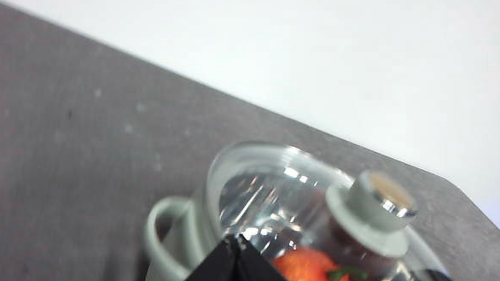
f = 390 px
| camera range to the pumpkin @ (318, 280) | 11.9 in. |
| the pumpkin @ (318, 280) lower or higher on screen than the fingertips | Lower. |
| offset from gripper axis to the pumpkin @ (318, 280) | 2.6 in to the right, then 4.5 in down. |
